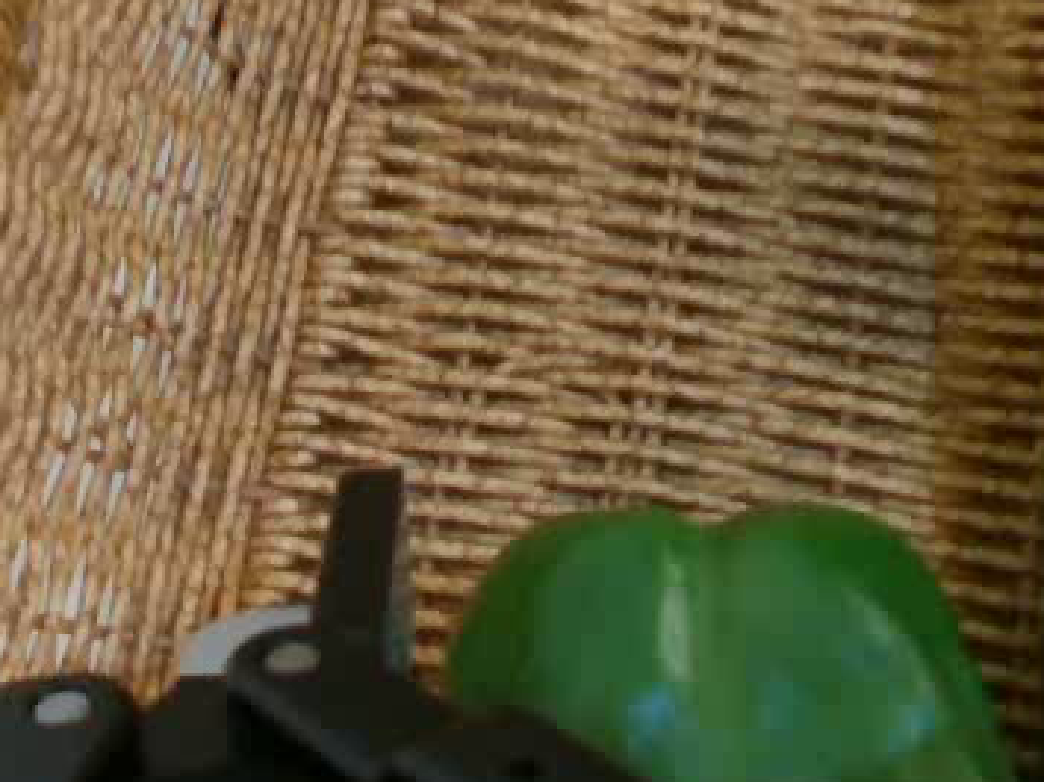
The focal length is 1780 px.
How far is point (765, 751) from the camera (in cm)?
18.3
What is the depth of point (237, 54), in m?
0.265
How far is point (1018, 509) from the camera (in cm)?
25.3
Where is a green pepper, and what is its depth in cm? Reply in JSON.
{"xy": [744, 656], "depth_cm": 18.9}
